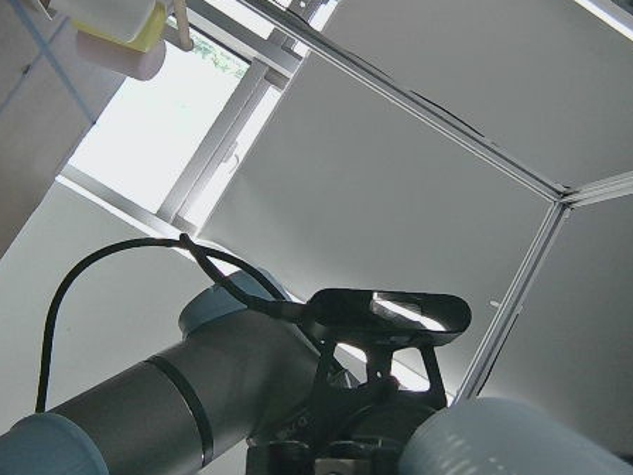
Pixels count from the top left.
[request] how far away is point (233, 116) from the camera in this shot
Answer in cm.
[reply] 269.1 cm
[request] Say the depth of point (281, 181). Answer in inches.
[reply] 99.8 in
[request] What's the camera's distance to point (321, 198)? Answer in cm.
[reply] 254.2 cm
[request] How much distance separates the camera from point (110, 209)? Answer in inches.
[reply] 94.6 in
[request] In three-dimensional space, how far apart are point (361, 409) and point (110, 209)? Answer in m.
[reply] 2.205 m
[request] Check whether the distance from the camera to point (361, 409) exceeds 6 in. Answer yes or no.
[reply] Yes
